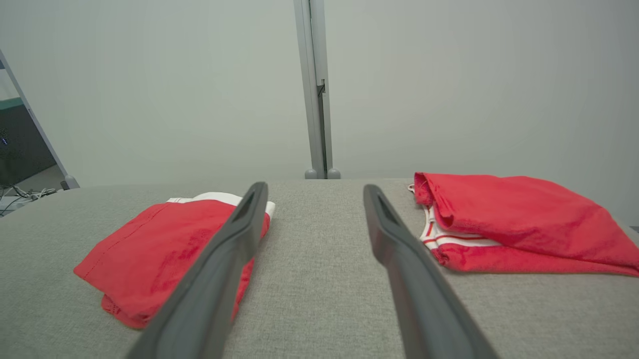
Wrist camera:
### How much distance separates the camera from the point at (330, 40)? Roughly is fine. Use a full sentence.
The point at (330, 40) lies at roughly 59 cm from the camera.

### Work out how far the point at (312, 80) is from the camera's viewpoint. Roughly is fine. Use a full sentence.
The image puts the point at (312, 80) at a depth of 64 cm.

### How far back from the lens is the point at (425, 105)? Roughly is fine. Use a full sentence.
In this image, the depth of the point at (425, 105) is roughly 63 cm.

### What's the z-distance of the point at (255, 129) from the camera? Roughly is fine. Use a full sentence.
Measured from the camera, the point at (255, 129) is 72 cm away.

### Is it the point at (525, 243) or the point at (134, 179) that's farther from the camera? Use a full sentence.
In terms of distance to the camera, between the point at (525, 243) and the point at (134, 179) the larger belongs to the point at (134, 179).

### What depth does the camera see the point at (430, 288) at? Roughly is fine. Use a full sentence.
The z-distance from the camera to the point at (430, 288) is 6 cm.

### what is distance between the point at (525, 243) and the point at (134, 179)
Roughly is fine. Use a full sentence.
A straight line from the point at (525, 243) to the point at (134, 179) would be 109 cm long.

